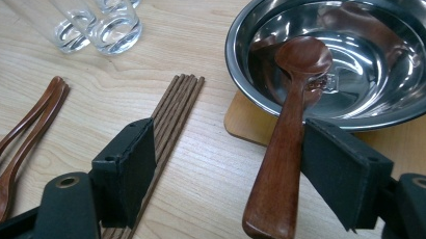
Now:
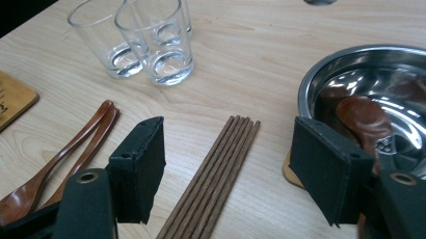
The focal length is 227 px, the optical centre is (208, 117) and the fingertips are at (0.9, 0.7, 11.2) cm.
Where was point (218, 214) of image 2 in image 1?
[158, 174]
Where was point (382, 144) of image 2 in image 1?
[325, 84]
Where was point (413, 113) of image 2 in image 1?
[351, 43]
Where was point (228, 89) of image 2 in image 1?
[175, 49]
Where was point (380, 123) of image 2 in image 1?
[323, 61]
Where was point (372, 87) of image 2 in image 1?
[302, 26]
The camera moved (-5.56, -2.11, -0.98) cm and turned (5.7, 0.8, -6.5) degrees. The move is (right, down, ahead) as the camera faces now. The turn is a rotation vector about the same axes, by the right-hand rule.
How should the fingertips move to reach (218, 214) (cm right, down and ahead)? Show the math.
Match in image 1: (158, 174)
Lens distortion: small
With the camera's turn undone = (158, 174) rotated by (-5.7, -0.8, 6.5) degrees = (145, 192)
Parallax in x = 145 - 218 = -73 px
Pixels from centre = 145 - 208 = -63 px
Depth = (focal length · move right - pixels from centre · move ahead) / parallax = (227 · (-5.56) - (-63) · (-0.98)) / (-73) = (-1262.12 - 61.74) / (-73) = -1323.86 / (-73) = 18.1 cm
Right of the camera = (x - centre x) · depth / focal length = (218 - 208) · 18.1 / 227 = 0.8 cm
Down from the camera = (y - centre y) · depth / focal length = (214 - 117) · 18.1 / 227 = 7.7 cm
Offset = (right, down, depth) - fingertips = (0.8, 7.7, 18.1) - (0.9, 0.7, 11.2) = (-0.1, 7.0, 6.9) cm
Between the fingers? no
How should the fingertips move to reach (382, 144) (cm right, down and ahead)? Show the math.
Match in image 1: (325, 84)
Lens distortion: small
With the camera's turn undone = (325, 84) rotated by (-5.7, -0.8, 6.5) degrees = (322, 120)
Parallax in x = 322 - 382 = -60 px
Pixels from centre = 322 - 208 = 114 px
Depth = (focal length · move right - pixels from centre · move ahead) / parallax = (227 · (-5.56) - 114 · (-0.98)) / (-60) = (-1262.12 - (-111.72)) / (-60) = -1150.4 / (-60) = 19.2 cm
Right of the camera ≈ 15.0 cm
Down from the camera ≈ 2.4 cm
Offset = (right, down, depth) - fingertips = (15.0, 2.4, 19.2) - (0.9, 0.7, 11.2) = (14.1, 1.7, 8.0) cm
Between the fingers? no
